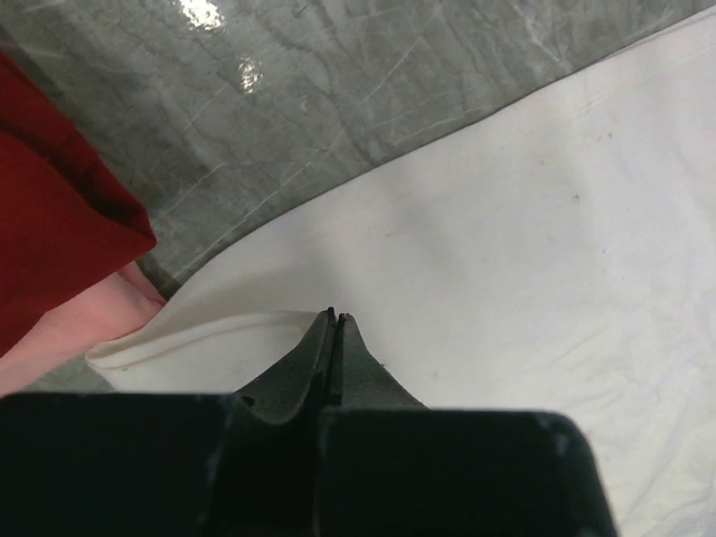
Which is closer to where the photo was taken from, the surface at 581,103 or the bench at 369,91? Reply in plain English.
The bench at 369,91, I think.
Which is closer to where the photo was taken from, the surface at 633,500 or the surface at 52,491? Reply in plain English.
The surface at 52,491, I think.
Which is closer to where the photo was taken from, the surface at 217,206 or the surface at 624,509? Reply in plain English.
The surface at 217,206, I think.
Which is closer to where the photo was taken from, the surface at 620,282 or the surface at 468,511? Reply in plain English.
The surface at 468,511, I think.
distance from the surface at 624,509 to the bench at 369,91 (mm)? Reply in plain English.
438 mm
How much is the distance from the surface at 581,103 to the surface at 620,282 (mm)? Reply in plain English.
Looks like 122 mm.
